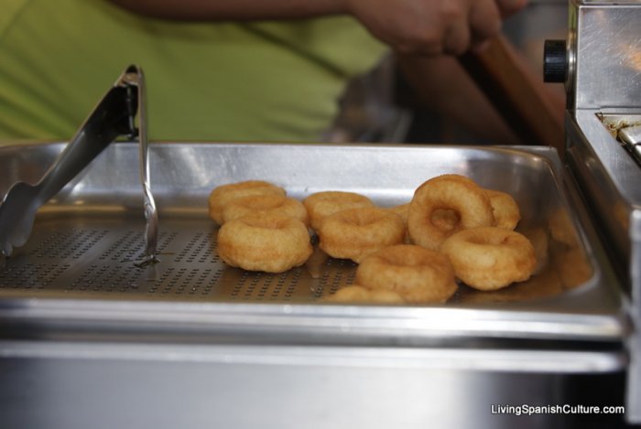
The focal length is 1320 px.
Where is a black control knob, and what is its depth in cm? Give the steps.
Location: (554, 61)
Edges: (554, 81), (555, 40)
Span in the image = sqrt((555 - 554)^2 + (81 - 40)^2) = 41 px
Real span ≈ 2.9 cm
Distance from the camera = focal length * real span / span in the image = 1320 * 2.9 / 41 = 93.4 cm
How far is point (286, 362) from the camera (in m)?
0.69
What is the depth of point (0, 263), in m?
0.87
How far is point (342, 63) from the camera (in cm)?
135.2
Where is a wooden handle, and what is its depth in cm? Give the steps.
Location: (517, 93)
Edges: (481, 51), (562, 152)
Span in the image = sqrt((562 - 481)^2 + (152 - 51)^2) = 129 px
Real span ≈ 10.7 cm
Distance from the camera = focal length * real span / span in the image = 1320 * 10.7 / 129 = 109.5 cm
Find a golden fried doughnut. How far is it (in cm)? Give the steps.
Location: (409, 273)
Edges: (359, 265), (455, 282)
Span in the image = sqrt((455 - 359)^2 + (282 - 265)^2) = 97 px
Real span ≈ 5.8 cm
Distance from the camera = focal length * real span / span in the image = 1320 * 5.8 / 97 = 78.9 cm
